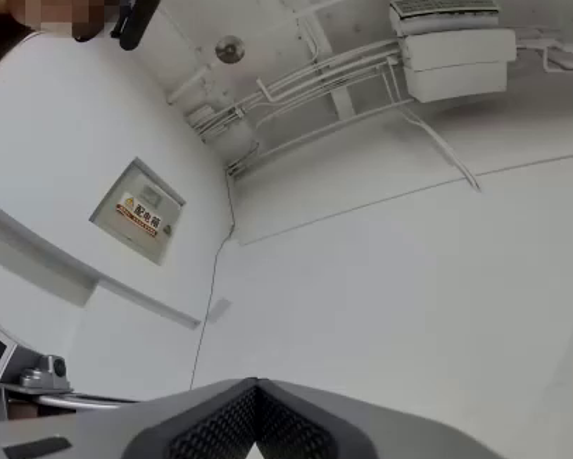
[INFO] pixel (413, 228) range from camera: 114cm
[INFO] pixel (285, 345) range from camera: 100cm
[INFO] pixel (342, 235) observed depth: 132cm
[INFO] Distance (pixel (285, 345), pixel (359, 180)): 123cm
[INFO] which farther pixel (220, 331) vs pixel (342, 171): Pixel (342, 171)
[INFO] pixel (413, 228) distance from pixel (342, 235): 41cm
